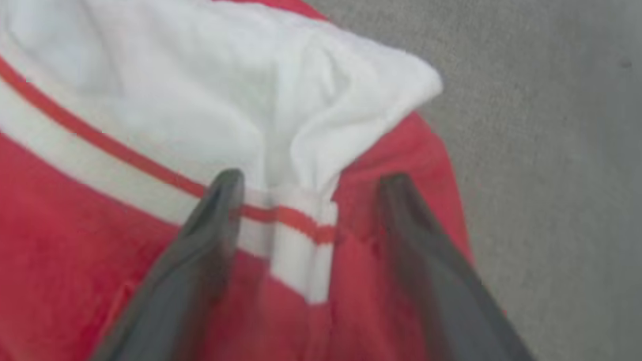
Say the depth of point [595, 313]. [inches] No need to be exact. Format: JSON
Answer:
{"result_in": 7}
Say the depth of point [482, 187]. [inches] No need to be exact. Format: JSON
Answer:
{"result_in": 7}
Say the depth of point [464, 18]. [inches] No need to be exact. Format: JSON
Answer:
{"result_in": 9}
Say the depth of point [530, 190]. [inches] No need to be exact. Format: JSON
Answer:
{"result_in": 7}
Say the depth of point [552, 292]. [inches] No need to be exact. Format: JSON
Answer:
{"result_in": 7}
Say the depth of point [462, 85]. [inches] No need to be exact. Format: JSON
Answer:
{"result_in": 8}
